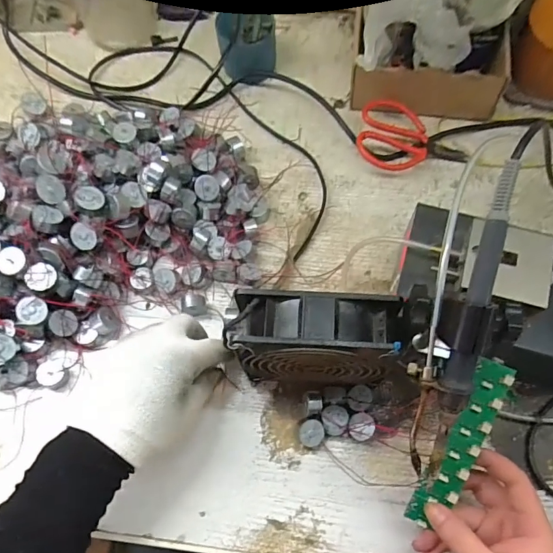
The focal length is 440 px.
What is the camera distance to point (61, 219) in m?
0.412

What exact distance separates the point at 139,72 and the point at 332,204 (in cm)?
28.1

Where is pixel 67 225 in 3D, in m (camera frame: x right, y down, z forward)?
(-0.187, -0.042, 0.417)

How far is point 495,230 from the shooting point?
25.5cm

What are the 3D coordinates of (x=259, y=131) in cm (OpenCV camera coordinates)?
(-1.7, -15.5, 52.2)

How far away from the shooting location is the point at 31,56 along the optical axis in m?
0.560

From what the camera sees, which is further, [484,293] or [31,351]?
[31,351]

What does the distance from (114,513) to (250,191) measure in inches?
13.11

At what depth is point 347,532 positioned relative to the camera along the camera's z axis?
334mm

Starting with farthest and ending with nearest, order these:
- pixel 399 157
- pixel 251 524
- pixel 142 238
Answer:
pixel 399 157 → pixel 142 238 → pixel 251 524

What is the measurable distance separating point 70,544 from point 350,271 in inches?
13.21

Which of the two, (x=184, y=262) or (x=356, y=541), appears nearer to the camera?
(x=356, y=541)

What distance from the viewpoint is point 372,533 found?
33.3cm

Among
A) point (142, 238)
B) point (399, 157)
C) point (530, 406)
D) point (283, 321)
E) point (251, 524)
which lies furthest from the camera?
point (399, 157)

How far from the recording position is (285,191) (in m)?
0.494

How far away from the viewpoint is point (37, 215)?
1.318ft

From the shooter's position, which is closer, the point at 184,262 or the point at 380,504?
the point at 380,504

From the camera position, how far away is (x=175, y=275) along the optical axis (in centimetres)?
43.4

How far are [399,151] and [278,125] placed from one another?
0.140 metres

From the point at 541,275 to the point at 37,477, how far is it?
1.328 feet

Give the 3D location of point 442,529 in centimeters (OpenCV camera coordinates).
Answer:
(12.0, 18.3, 28.4)

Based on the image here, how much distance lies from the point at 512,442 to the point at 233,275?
30.2cm

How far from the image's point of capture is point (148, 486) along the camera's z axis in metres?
0.359
